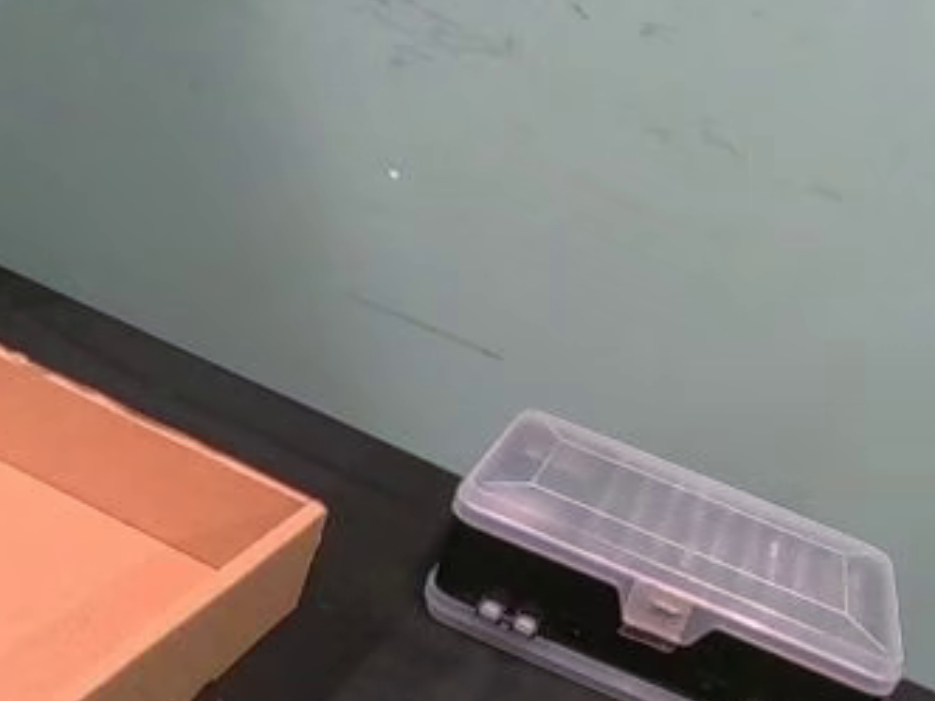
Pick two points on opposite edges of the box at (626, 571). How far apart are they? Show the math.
True size ~ 15.4 cm
Edges: (454, 498), (894, 686)
Size in pixels = sqrt((894 - 454)**2 + (686 - 498)**2) = 478 px
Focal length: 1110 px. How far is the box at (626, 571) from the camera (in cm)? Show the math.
Distance from the camera = focal length * true size / size in pixels = 1110 * 15.4 / 478 = 35.8 cm
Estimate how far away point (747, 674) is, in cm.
35.9
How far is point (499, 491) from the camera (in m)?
0.373
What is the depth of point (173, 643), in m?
0.277
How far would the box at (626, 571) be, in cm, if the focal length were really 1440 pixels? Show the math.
Distance from the camera = focal length * true size / size in pixels = 1440 * 15.4 / 478 = 46.4 cm
